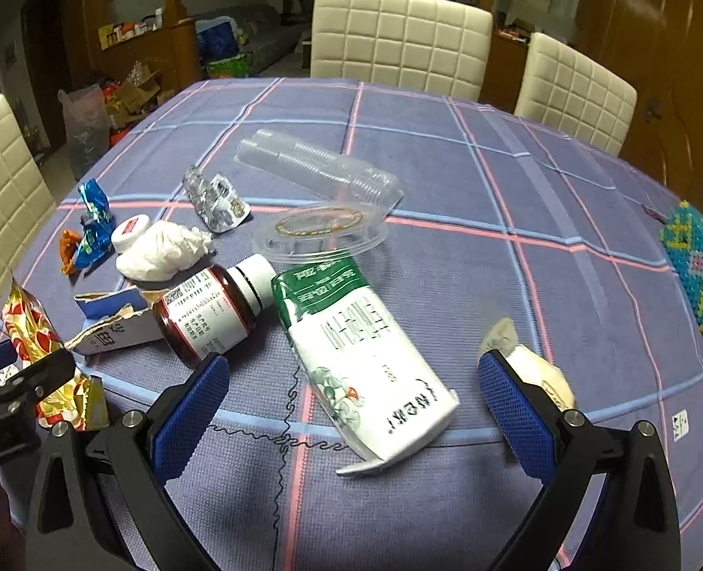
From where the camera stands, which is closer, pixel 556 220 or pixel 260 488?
pixel 260 488

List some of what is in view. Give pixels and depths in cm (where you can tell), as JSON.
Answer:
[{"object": "foil blister pack", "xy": [214, 199], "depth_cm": 20.4}, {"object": "beaded box", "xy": [701, 273]}, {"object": "crumpled pale wad", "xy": [535, 366], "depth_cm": 14.1}, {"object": "clear plastic container", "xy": [319, 175]}, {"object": "brown pill bottle", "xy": [211, 307], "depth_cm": 13.4}]

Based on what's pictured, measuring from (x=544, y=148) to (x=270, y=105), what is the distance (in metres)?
0.431

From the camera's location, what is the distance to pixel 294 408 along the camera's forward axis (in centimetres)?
14.9

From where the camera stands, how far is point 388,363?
0.125 metres

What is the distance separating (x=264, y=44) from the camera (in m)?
2.518

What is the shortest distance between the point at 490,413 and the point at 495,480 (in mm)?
41

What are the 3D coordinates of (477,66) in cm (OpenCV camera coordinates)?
(28.2, -48.6, 49.9)

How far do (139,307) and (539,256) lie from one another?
1.032 ft

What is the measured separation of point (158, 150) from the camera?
29.1 centimetres

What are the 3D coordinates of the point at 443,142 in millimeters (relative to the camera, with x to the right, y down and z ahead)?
(114, -177, 332)

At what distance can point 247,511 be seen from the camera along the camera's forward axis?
11.3 centimetres

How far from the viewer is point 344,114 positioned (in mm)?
353

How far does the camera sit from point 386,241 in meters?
0.223

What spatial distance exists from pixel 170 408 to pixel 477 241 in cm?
23.7

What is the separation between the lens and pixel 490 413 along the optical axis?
0.153 meters

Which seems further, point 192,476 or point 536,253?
point 536,253

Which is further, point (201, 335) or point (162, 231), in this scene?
point (162, 231)
